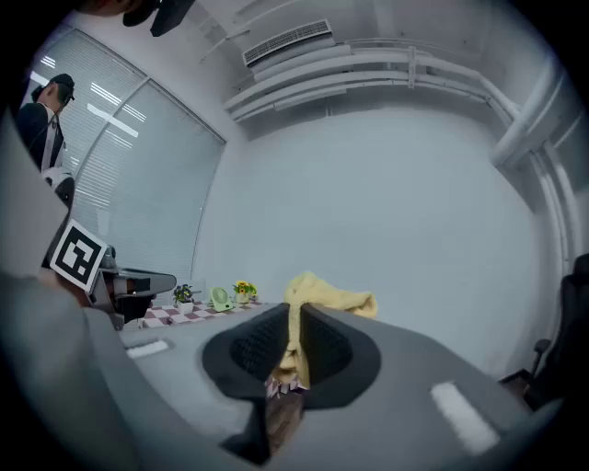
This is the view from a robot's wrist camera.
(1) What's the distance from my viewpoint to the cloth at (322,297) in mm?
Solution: 117 millimeters.
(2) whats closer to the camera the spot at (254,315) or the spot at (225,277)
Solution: The spot at (254,315).
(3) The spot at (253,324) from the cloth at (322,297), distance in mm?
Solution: 67 millimeters.
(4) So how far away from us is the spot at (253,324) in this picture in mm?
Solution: 71 millimeters.
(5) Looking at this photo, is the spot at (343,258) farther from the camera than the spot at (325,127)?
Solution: No.
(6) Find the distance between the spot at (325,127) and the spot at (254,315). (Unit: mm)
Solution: 1703 millimeters.
